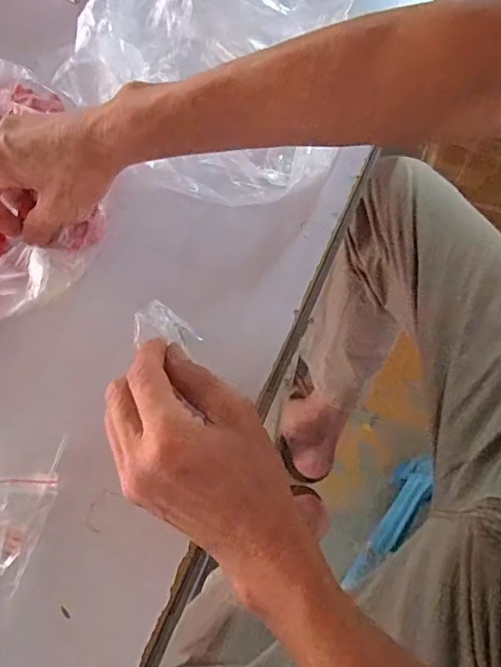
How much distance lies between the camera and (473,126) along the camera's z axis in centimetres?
29.0

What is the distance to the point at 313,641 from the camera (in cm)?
27.8

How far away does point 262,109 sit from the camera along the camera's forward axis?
0.298 metres

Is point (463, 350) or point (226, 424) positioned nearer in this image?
point (226, 424)

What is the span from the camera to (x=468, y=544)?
1.325 ft

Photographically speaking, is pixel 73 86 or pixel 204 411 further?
pixel 73 86

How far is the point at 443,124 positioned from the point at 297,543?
24.6cm

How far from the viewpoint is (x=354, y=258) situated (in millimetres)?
693

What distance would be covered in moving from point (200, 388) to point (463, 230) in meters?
0.390

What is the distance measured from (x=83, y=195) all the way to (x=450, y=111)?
23.1 centimetres

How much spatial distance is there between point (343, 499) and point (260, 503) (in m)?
0.852

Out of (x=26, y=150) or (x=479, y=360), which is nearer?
(x=26, y=150)

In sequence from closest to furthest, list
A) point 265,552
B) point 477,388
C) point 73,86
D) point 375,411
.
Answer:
point 265,552 < point 73,86 < point 477,388 < point 375,411

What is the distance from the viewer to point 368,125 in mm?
303

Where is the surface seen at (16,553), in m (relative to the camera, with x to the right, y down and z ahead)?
(-0.141, 0.130, 0.318)

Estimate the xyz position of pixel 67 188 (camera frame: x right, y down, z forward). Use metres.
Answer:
(-0.122, -0.098, 0.331)

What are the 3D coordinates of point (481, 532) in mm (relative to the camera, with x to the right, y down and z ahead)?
(165, 140, 398)

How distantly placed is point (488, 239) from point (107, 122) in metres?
0.432

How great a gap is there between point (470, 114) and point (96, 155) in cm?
22.1

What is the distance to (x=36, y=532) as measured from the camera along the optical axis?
32.4cm

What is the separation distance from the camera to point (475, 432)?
1.595ft

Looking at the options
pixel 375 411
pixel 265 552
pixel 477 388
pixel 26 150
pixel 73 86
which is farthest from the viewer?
pixel 375 411

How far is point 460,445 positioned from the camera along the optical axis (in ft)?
1.594
